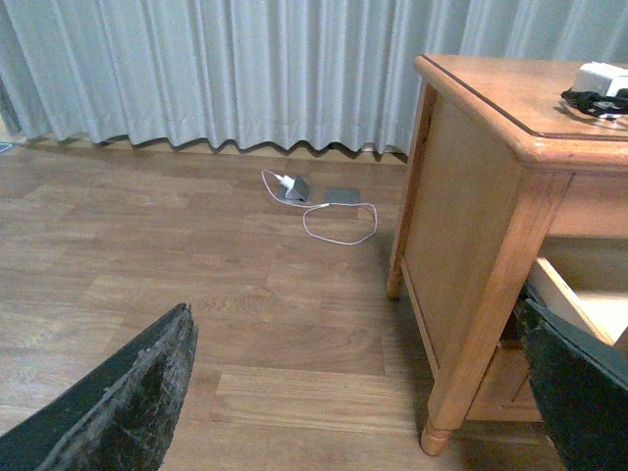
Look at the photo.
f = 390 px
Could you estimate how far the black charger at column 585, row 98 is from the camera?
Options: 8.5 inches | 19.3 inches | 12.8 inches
12.8 inches
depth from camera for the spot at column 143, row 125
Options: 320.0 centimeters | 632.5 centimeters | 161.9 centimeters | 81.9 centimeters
161.9 centimeters
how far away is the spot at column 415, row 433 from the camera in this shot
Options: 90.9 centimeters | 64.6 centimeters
64.6 centimeters
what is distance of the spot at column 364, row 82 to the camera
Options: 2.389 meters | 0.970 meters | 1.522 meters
1.522 meters
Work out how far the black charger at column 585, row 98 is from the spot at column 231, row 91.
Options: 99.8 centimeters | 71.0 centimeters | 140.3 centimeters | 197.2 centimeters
140.3 centimeters
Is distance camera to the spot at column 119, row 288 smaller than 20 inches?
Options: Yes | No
No
